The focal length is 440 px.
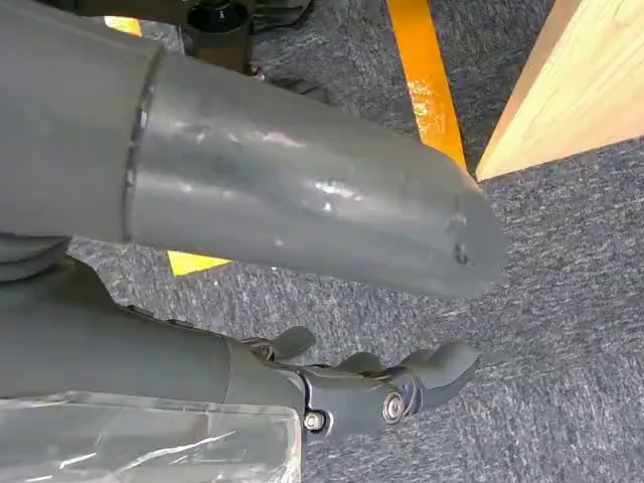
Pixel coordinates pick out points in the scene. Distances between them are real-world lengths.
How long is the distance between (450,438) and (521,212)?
0.382 m

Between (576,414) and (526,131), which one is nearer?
(526,131)

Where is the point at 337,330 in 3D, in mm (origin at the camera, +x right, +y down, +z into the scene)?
(28, 151, 737)

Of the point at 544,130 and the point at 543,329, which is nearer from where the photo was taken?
the point at 544,130

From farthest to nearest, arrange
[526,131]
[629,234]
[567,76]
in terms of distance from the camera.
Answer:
[629,234], [526,131], [567,76]

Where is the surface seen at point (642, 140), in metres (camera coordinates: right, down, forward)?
(0.483, -0.153, 0.609)

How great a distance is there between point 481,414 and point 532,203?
345mm

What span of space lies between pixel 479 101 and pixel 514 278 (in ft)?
0.935

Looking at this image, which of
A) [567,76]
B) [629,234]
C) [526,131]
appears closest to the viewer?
[567,76]

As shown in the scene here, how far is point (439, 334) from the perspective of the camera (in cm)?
69.2

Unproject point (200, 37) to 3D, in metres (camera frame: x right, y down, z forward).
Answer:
(-0.100, -0.171, 0.375)

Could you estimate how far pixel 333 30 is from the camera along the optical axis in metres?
0.719

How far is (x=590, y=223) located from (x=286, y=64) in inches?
21.67

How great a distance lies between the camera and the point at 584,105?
33.0cm

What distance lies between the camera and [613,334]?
0.621 metres

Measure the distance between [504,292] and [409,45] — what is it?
0.424 m

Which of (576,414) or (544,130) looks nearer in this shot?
(544,130)

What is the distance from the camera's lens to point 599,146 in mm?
609

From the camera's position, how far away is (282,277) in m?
0.763

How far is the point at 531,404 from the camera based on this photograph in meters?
0.654

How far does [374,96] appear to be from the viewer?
70.6 centimetres

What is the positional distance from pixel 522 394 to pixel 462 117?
45.1cm

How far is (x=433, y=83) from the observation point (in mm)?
684
